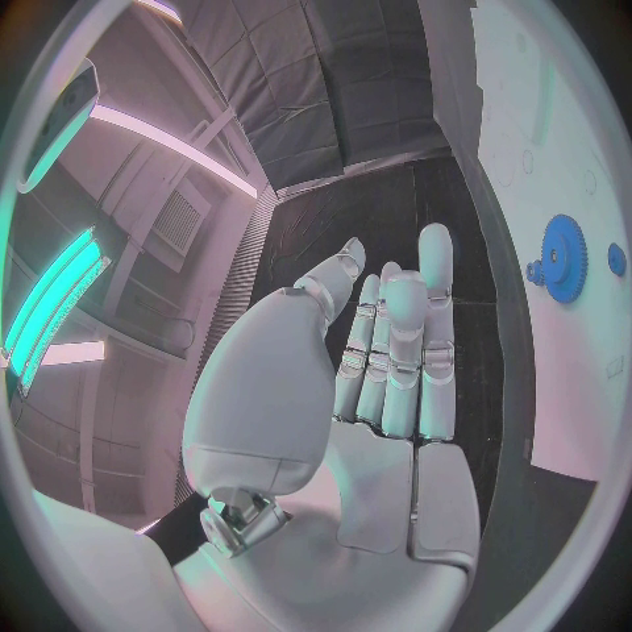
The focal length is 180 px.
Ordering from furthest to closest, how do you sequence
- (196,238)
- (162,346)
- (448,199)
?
(196,238) → (162,346) → (448,199)

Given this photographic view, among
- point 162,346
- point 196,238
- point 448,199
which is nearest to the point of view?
point 448,199

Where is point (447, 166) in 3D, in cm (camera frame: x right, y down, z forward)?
(75.8, -71.6, 76.7)

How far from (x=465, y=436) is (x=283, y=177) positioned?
1.67m

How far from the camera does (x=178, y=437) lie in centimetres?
123.9

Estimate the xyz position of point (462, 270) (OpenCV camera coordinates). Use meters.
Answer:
(0.622, -0.161, 0.625)

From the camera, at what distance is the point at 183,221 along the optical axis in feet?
4.96

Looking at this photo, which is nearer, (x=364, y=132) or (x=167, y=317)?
(x=364, y=132)

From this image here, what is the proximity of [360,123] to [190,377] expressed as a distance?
206.2 centimetres

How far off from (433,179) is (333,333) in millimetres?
905

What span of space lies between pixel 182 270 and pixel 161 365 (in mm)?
802

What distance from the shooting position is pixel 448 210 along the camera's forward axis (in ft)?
2.33

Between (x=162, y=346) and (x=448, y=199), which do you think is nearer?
(x=448, y=199)

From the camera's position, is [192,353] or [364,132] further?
[192,353]

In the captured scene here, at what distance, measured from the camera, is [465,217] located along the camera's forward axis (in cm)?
65.8

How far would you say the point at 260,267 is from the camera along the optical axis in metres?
1.27

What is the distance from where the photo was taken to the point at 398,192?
88.0 centimetres

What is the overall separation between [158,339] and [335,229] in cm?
178.1

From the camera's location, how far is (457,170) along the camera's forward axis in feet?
2.38

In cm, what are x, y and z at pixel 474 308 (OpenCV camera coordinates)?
(64.9, -2.7, 58.7)

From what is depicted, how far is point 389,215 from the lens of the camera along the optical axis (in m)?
0.87

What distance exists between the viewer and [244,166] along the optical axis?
6.600 ft

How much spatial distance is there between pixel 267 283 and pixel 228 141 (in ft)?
6.59
